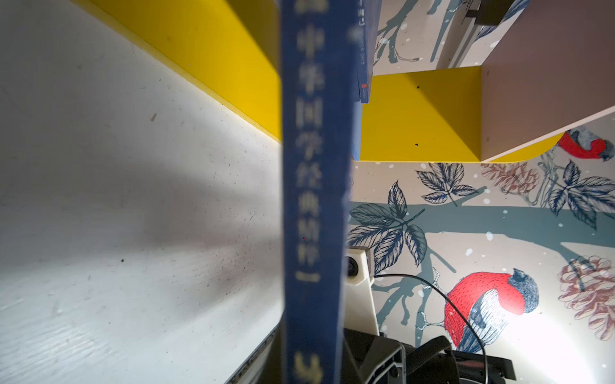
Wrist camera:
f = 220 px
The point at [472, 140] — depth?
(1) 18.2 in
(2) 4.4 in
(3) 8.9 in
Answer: 1
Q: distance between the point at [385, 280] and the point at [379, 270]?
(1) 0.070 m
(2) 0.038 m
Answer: 2
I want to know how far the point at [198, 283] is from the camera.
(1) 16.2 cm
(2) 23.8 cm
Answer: 2
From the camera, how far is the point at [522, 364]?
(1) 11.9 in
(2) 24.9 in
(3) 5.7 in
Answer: 2
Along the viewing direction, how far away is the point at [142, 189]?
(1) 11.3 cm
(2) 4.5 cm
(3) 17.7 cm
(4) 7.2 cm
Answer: 3
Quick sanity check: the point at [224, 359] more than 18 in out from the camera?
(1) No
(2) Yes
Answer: 1
